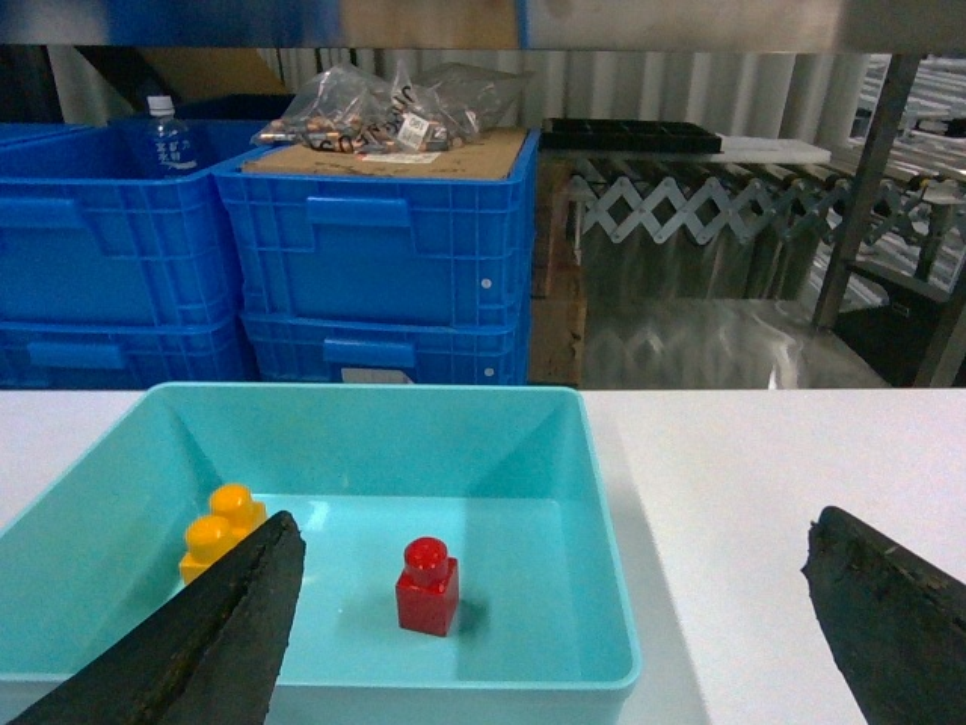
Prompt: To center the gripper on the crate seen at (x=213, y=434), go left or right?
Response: Left.

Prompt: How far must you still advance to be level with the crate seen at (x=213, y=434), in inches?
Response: 11.6 inches.

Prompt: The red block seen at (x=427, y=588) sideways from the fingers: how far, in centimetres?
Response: Left by 4.9 centimetres.

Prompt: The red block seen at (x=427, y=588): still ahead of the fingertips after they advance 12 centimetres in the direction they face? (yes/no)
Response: Yes.

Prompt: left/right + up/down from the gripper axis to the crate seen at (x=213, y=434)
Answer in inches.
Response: Left by 8.8 inches, down by 7.7 inches.

